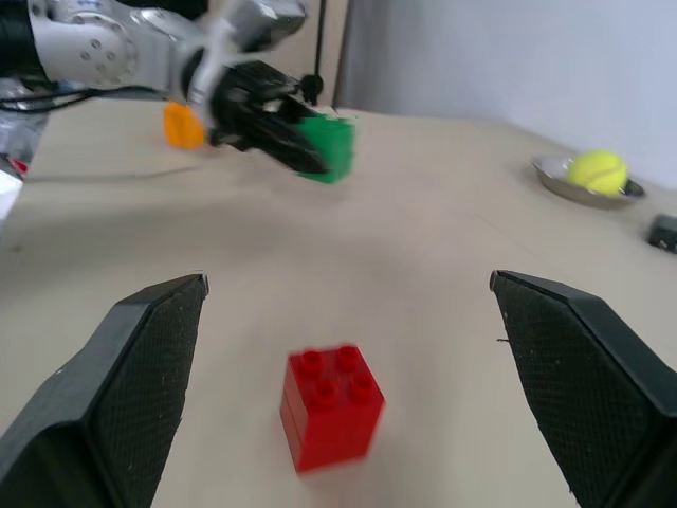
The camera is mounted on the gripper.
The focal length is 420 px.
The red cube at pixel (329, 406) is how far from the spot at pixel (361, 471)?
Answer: 48 millimetres
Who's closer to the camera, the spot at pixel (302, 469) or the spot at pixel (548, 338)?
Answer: The spot at pixel (548, 338)
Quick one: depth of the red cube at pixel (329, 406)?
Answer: 156 millimetres
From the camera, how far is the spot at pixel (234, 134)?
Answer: 310 millimetres
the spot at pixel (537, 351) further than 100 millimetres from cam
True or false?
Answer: False
